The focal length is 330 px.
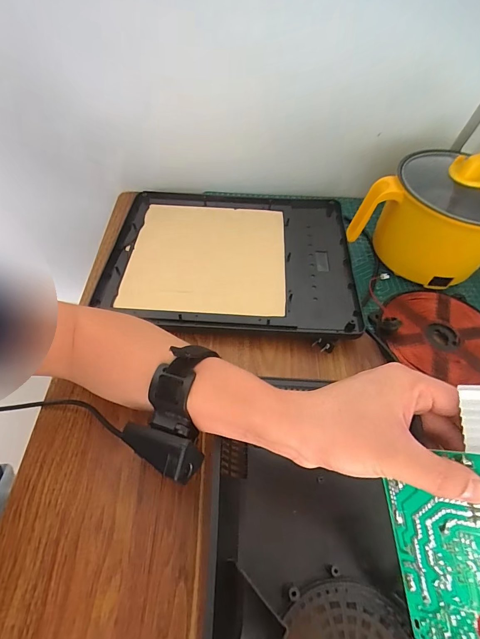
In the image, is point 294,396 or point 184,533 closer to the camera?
point 294,396

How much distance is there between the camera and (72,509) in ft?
0.995

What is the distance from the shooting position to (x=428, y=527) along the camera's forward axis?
0.748 ft

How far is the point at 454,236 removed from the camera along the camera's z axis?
40.6cm

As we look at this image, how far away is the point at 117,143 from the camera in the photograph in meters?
0.485

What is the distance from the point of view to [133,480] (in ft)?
1.048

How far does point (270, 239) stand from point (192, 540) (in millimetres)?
387

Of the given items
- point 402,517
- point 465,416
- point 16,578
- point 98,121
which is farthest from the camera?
point 98,121

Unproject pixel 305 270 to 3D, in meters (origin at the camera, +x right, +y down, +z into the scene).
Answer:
(0.094, -0.071, 0.478)

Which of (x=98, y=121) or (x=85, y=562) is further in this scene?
(x=98, y=121)

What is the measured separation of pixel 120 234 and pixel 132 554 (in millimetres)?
413

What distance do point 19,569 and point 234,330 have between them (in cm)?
29.5

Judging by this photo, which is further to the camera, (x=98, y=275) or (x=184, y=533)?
(x=98, y=275)

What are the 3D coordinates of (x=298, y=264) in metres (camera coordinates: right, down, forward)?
(0.085, -0.080, 0.484)

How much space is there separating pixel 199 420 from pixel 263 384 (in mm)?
65

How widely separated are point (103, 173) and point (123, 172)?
45 millimetres

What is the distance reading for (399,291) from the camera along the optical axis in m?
0.478

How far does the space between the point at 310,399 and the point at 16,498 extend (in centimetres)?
28.6

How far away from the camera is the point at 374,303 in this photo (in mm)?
471

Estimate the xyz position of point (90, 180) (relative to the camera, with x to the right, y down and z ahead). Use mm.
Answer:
(-268, -250, 595)

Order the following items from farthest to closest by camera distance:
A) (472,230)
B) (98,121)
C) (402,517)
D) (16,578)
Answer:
(98,121) → (472,230) → (16,578) → (402,517)

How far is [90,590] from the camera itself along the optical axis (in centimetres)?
27.0

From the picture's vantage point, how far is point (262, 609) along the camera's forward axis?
258mm
